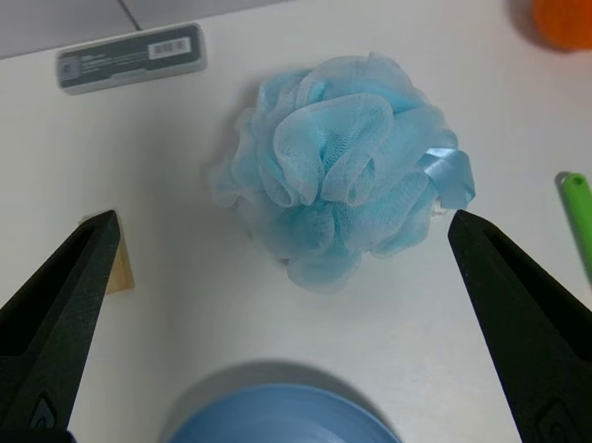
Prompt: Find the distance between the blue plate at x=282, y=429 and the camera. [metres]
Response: 0.312 metres.

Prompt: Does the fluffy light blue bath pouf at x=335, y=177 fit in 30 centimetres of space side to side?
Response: Yes

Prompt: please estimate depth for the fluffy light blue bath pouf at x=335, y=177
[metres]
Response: Approximately 0.228 metres.

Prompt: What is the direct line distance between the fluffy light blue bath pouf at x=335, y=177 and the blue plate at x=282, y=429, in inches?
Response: It comes to 7.5 inches.

